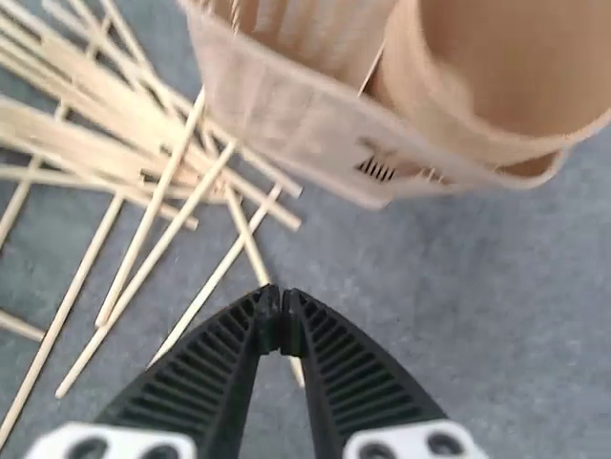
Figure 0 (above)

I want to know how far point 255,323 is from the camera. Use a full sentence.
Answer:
Looking through the camera, point 255,323 is about 4.6 inches away.
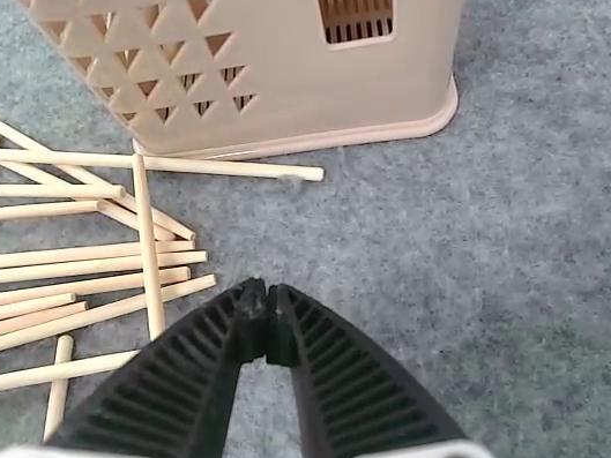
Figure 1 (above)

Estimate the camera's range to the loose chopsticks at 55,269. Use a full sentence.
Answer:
By my estimate, the loose chopsticks at 55,269 are 8.3 inches from the camera.
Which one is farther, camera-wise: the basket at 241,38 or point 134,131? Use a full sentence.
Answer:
Seen from the camera, of the basket at 241,38 and point 134,131 the further one is point 134,131.
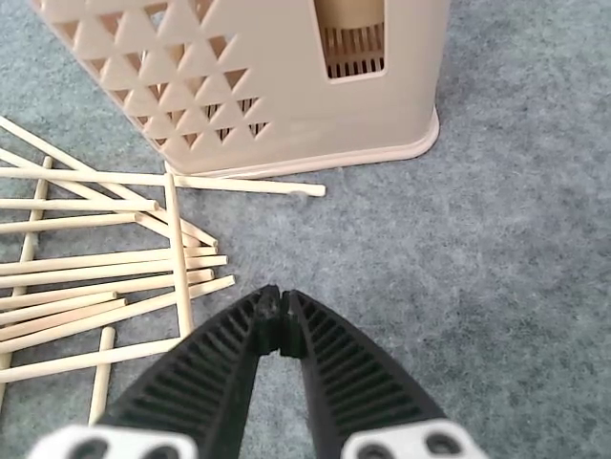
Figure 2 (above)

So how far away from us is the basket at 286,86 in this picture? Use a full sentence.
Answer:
The camera sees the basket at 286,86 at a depth of 6.7 inches.
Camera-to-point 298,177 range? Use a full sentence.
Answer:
From the viewpoint of this photo, point 298,177 is 8.7 inches away.
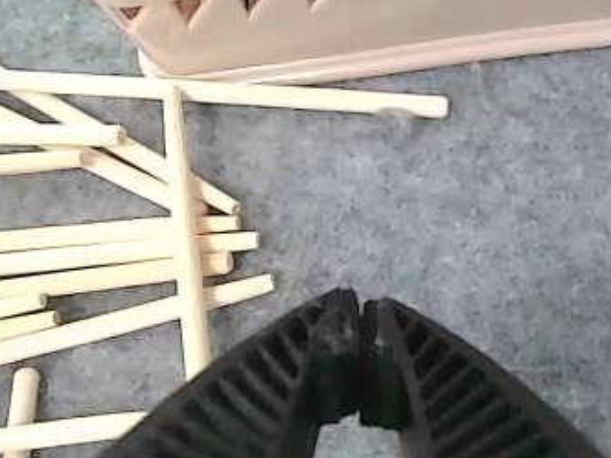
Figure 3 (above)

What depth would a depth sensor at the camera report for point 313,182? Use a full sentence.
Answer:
The distance between the lens and point 313,182 is 8.4 inches.
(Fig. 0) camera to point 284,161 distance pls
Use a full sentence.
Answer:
The camera sees point 284,161 at a depth of 11.6 inches.
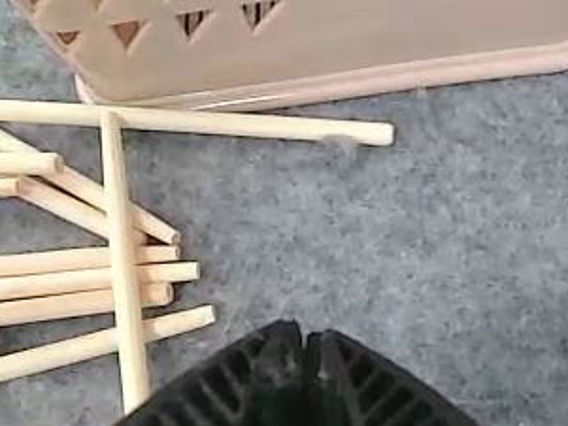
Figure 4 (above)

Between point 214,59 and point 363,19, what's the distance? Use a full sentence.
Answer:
The 3D distance between point 214,59 and point 363,19 comes to 1.5 inches.
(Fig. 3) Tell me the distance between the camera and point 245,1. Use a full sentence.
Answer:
Point 245,1 lies at roughly 7.9 inches from the camera.
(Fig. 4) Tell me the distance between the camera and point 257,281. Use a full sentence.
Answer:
The distance from the camera to point 257,281 is 8.0 inches.
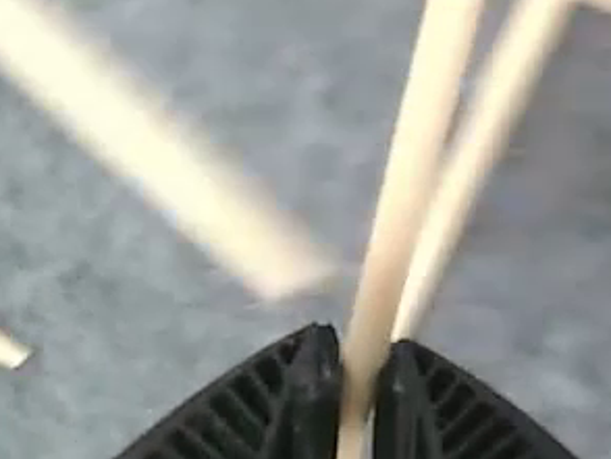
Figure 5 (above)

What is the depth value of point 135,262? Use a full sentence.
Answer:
Seen from the camera, point 135,262 lies at a depth of 7.0 inches.
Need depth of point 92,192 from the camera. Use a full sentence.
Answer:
From the viewpoint of this photo, point 92,192 is 6.8 inches away.
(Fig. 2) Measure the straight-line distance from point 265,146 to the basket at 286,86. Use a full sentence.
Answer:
The 3D distance between point 265,146 and the basket at 286,86 comes to 1.6 inches.
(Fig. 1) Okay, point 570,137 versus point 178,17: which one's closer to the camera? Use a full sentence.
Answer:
Of point 570,137 and point 178,17, nearest the camera position is point 178,17.
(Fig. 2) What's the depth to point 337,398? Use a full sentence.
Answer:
The camera sees point 337,398 at a depth of 3.4 inches.
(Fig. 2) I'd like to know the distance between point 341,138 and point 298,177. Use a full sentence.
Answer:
The distance from point 341,138 to point 298,177 is 1.2 inches.
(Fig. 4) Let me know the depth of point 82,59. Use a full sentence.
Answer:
Relative to the camera, point 82,59 sits at a depth of 8.4 inches.
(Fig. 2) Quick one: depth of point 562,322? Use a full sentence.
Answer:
The range from the camera to point 562,322 is 6.7 inches.
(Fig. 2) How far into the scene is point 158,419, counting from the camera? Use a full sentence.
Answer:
Seen from the camera, point 158,419 lies at a depth of 3.1 inches.
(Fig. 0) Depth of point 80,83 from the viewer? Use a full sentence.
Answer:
The distance from the camera to point 80,83 comes out to 10.6 inches.
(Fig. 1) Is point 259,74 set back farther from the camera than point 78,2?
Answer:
yes
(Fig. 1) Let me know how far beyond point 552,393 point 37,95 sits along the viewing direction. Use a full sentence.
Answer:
Point 37,95 sits deeper in the scene than point 552,393, by 4.0 inches.
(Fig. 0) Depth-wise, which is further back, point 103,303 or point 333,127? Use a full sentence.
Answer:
Checking point 103,303 against point 333,127, the farther from the camera turns out to be point 103,303.
